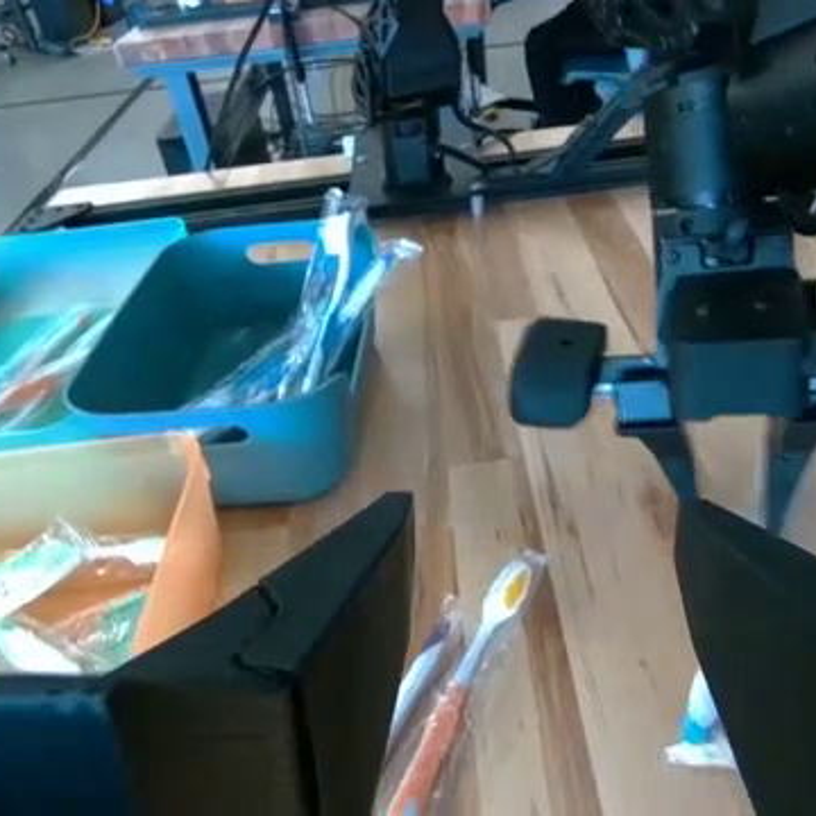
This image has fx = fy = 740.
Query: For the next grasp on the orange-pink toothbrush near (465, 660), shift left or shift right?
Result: left
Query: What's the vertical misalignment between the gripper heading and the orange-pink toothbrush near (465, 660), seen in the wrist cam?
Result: 154 millimetres down
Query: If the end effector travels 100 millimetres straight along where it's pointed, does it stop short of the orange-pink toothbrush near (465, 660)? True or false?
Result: true
